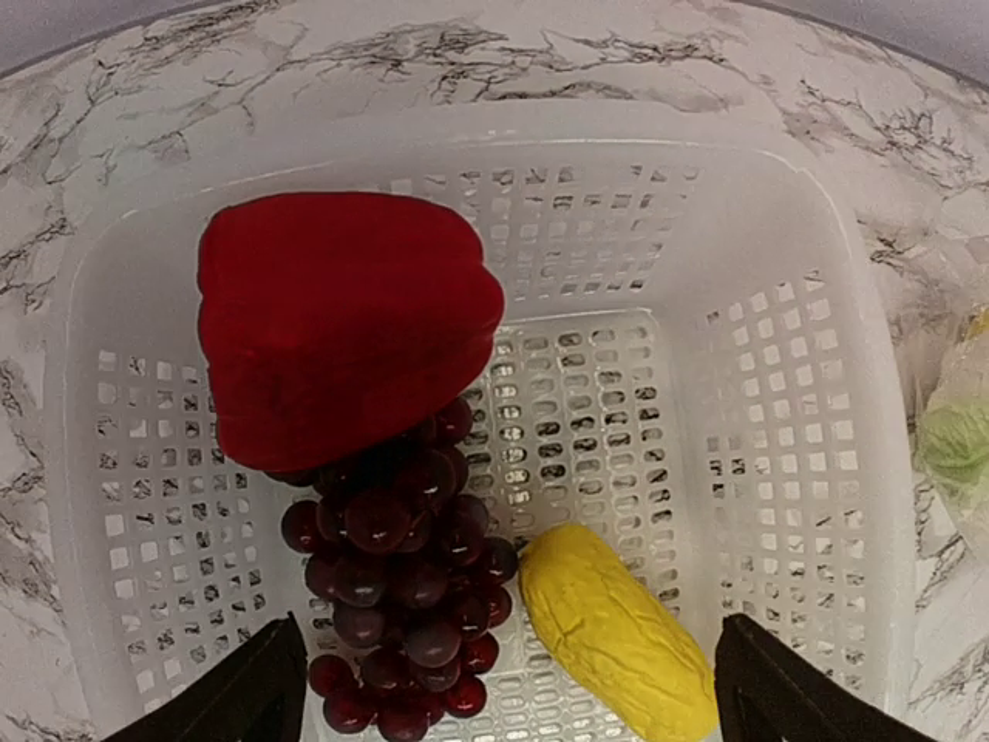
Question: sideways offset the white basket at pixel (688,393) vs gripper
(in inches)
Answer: 3.1 right

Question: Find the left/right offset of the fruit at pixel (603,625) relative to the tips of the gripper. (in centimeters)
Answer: 3.4 right

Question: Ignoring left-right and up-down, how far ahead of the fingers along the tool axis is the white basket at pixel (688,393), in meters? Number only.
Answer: 0.136

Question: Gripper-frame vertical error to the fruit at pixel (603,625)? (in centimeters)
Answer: 6.4 down

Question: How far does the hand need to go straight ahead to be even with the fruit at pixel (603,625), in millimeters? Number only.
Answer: 57

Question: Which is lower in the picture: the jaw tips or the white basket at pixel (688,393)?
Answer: the jaw tips

